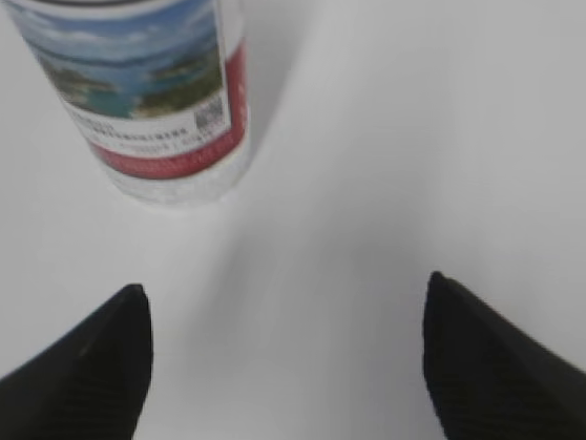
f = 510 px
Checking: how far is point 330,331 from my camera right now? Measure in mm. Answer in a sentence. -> Along the camera's viewing axis, point 330,331 is 202 mm out.
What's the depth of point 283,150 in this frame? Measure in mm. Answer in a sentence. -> The distance between the lens and point 283,150 is 230 mm.
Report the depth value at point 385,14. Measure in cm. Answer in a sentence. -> Point 385,14 sits 26 cm from the camera.
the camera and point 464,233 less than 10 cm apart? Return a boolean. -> false
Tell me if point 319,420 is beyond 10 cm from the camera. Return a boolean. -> true
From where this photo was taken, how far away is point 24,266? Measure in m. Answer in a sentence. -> Point 24,266 lies at roughly 0.21 m from the camera.
